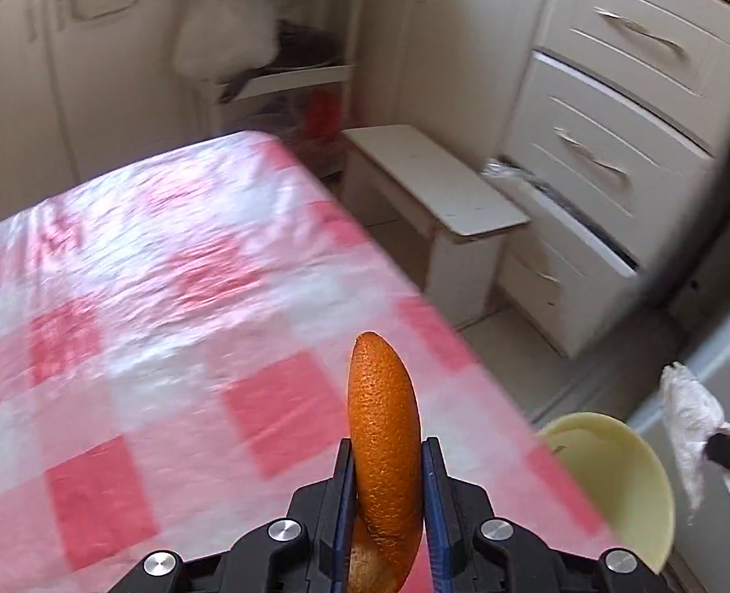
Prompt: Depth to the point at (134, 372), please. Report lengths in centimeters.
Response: 20

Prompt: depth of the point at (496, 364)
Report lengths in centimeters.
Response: 75

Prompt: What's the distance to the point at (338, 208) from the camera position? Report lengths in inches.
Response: 12

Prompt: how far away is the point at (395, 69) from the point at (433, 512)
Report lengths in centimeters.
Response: 96

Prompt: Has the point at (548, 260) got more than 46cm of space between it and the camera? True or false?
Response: true

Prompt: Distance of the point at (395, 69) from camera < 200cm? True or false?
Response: true

